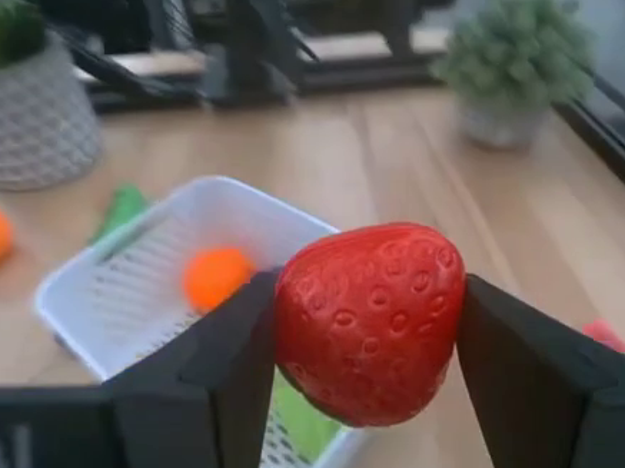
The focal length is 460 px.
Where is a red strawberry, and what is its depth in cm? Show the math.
Location: (371, 322)
Opposite edges: (370, 226), (370, 425)
Size in pixels = 425 - 226 = 199 px
Physical size ≈ 4.3 cm
Depth = focal length · physical size / size in pixels = 460 · 4.3 / 199 = 9.9 cm
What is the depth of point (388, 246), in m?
0.098
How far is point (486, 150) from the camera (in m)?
0.498
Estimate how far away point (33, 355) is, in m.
0.335
